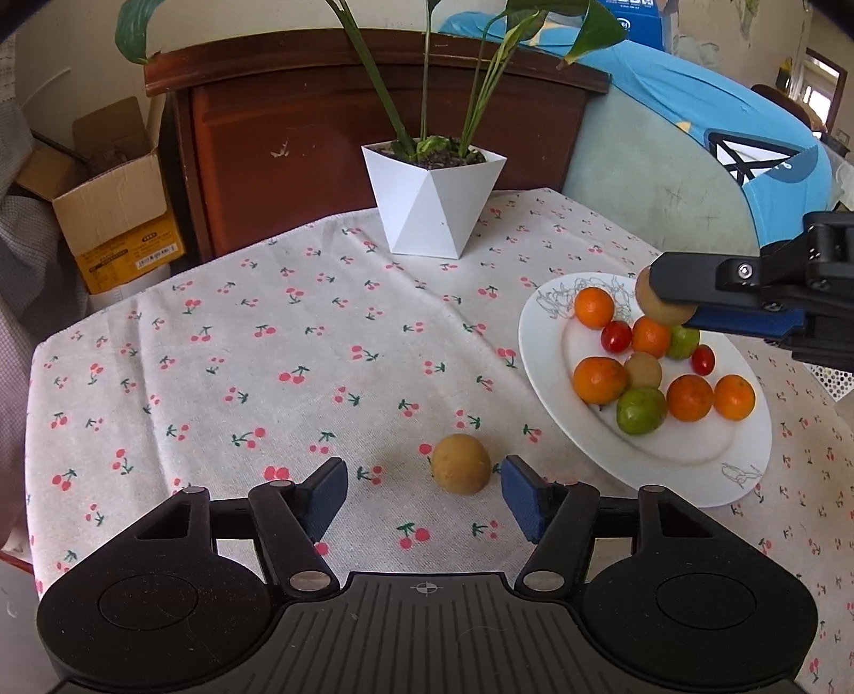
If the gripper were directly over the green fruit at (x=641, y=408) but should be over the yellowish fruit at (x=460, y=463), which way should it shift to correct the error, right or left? left
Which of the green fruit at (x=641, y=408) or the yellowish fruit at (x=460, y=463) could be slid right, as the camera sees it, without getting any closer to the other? the green fruit
